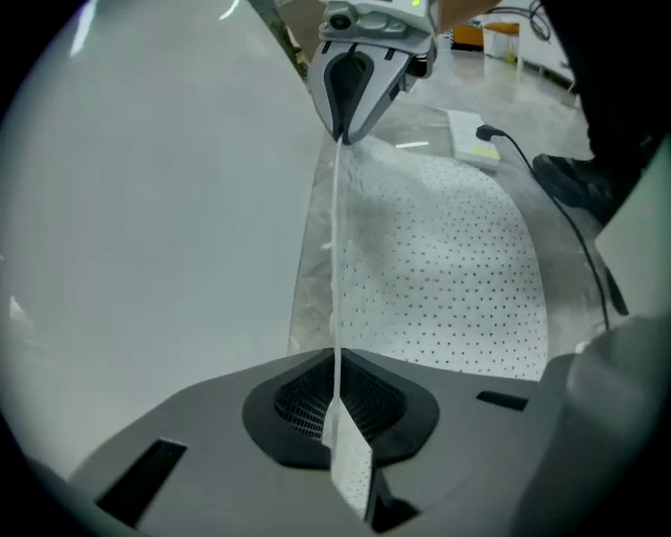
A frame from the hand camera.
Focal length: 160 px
From where the picture was taken, the spot at (x=458, y=260) is about 0.186 m away.
Seen from the camera, the spot at (x=399, y=345) lies at a depth of 0.180 m.
The distance from the spot at (x=367, y=404) to the spot at (x=399, y=345) is 0.127 m.
The distance separating the spot at (x=425, y=270) and the spot at (x=300, y=200) is roughly 0.268 m.
Of the spot at (x=367, y=404) and the spot at (x=300, y=200), the more distant from the viewpoint is the spot at (x=300, y=200).
Straight-line distance, the spot at (x=458, y=260) to the spot at (x=477, y=231): 0.062 m.
From where the picture was taken, the spot at (x=425, y=270) is about 0.200 m away.
